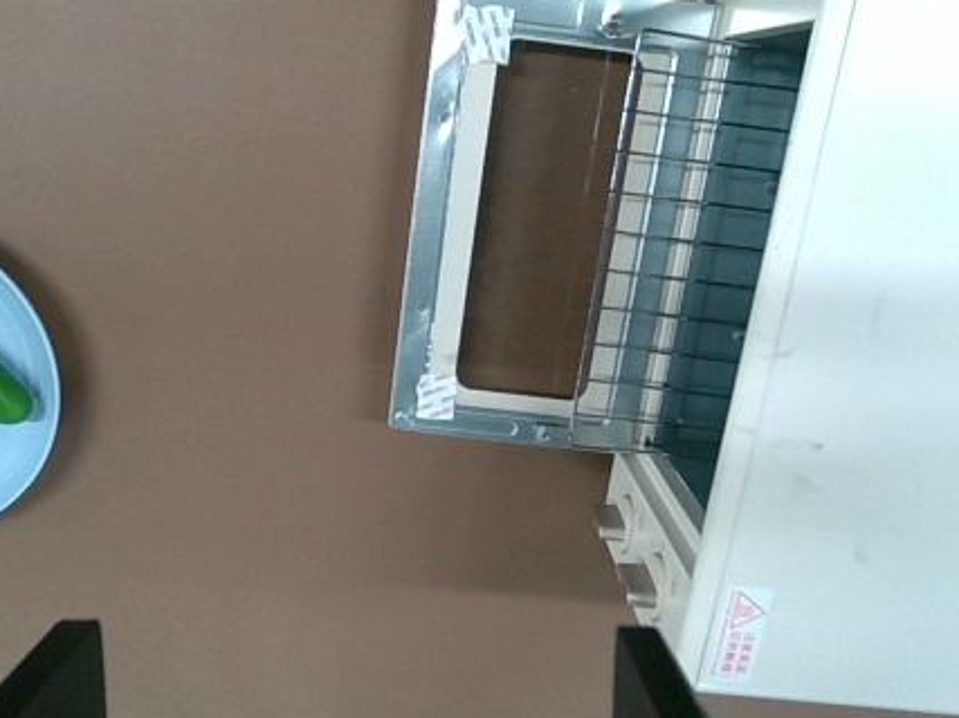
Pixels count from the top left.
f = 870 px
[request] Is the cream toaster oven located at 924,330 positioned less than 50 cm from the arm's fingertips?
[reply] yes
